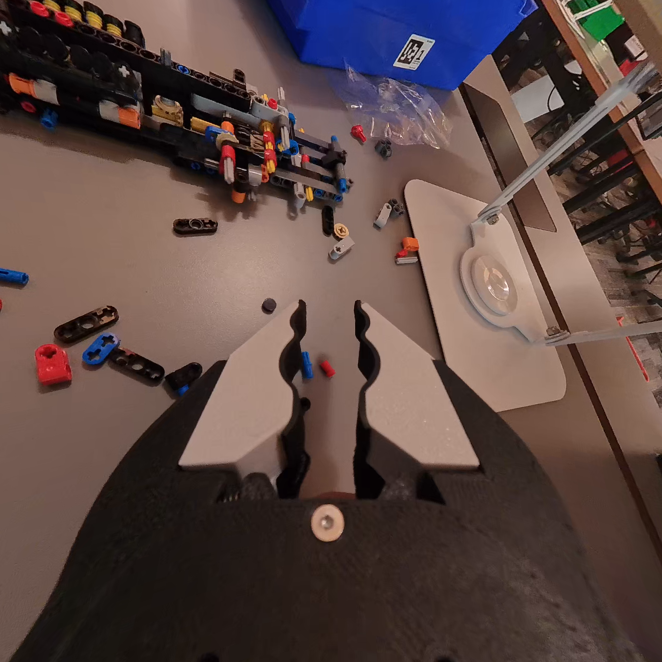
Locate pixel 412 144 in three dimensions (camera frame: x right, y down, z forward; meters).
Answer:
(0.088, -0.202, 0.301)

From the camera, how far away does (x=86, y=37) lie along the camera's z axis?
0.427 ft

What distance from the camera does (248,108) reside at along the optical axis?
169 millimetres

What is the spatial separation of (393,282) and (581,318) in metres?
0.302

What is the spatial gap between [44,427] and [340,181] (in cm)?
21.5

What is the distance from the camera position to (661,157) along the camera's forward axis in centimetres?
121.3

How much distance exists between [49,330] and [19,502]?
6.5 centimetres

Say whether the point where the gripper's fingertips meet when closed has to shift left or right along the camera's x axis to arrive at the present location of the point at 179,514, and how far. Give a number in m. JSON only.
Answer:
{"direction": "left", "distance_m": 0.030}

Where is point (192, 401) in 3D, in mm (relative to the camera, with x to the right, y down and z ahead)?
(-39, 20, 78)

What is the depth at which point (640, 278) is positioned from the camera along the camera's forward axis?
10.136 feet

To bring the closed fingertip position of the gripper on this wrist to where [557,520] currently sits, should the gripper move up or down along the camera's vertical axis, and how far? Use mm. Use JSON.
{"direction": "down", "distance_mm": 51}

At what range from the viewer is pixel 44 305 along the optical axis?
12.0 centimetres

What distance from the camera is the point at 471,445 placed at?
0.067 metres

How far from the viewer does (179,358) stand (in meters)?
0.137

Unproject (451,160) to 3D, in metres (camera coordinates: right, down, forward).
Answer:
(0.143, -0.201, 0.329)

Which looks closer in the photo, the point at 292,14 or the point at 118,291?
the point at 118,291

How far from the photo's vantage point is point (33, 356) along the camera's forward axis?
0.113m

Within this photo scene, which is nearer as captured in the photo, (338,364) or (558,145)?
(338,364)

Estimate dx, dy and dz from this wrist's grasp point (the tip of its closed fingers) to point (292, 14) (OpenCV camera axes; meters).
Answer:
(-0.031, -0.236, 0.068)

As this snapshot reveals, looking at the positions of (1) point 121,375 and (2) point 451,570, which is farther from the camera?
(1) point 121,375

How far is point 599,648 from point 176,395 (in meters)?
0.145

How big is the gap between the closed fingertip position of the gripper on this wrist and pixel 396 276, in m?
0.095

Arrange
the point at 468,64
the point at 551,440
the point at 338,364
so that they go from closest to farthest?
1. the point at 338,364
2. the point at 551,440
3. the point at 468,64

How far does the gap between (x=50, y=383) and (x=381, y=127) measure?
0.309 m

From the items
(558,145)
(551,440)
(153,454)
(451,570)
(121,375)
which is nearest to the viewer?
(451,570)

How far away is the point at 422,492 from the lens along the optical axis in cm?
6.5

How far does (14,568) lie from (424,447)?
143 millimetres
